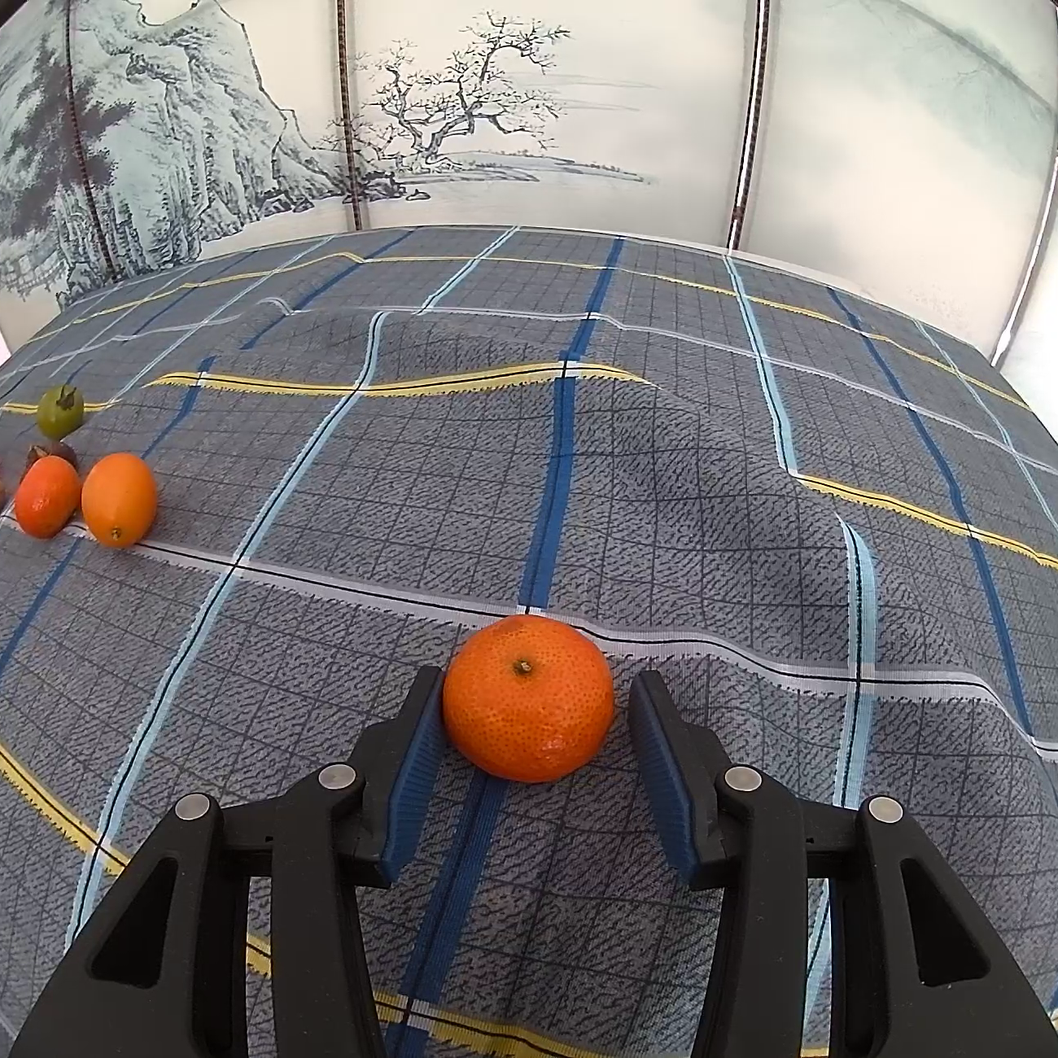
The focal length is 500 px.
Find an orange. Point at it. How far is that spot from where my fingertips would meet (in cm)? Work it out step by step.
Where the fingertips would meet: at (541, 689), depth ≈ 12.9 cm
Orange: at (527, 688), depth ≈ 10.0 cm
Forward = object depth - fingertip depth = 10.0 - 12.9 = -2.9 cm
Right of the fingertips ≈ -0.3 cm
Down from the fingertips ≈ -0.8 cm
Distance = √(forward² + right² + down²) = √((-2.9)² + (-0.3)² + (-0.8)²) = 3.0 cm
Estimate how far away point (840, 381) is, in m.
0.250
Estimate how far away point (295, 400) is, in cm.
21.9
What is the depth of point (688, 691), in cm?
12.3
